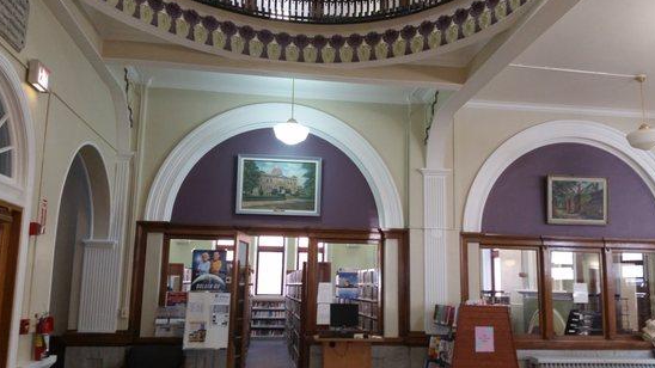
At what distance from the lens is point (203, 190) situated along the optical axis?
8.33 metres

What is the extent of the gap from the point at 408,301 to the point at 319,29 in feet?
12.9

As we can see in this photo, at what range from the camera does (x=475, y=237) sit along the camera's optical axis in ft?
27.7

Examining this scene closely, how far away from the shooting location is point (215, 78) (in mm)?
8056

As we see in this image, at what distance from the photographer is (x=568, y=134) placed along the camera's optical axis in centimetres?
881

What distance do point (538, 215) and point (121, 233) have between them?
5911 mm

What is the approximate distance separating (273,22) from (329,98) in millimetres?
2193

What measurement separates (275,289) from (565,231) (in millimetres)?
9609

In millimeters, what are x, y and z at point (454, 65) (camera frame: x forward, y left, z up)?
(6947, -1509, 1409)

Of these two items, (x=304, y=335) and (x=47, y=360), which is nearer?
(x=47, y=360)

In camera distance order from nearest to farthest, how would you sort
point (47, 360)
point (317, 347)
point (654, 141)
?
point (47, 360) < point (654, 141) < point (317, 347)

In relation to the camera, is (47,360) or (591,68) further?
(591,68)

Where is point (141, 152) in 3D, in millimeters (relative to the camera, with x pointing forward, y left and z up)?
(8134, 2552, 435)

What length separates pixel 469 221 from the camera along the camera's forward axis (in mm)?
8450

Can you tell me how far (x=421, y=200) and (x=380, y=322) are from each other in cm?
183

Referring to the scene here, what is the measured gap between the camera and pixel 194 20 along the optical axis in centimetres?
626

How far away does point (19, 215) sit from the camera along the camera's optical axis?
4.75 metres

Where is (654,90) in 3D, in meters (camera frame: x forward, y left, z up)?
(8.02, -4.50, 1.29)

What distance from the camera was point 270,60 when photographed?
21.5ft

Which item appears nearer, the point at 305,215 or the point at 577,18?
the point at 577,18

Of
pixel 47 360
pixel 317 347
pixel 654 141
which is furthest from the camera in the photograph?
pixel 317 347

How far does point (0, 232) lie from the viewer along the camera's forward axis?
180 inches

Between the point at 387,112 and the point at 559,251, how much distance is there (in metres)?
3.31
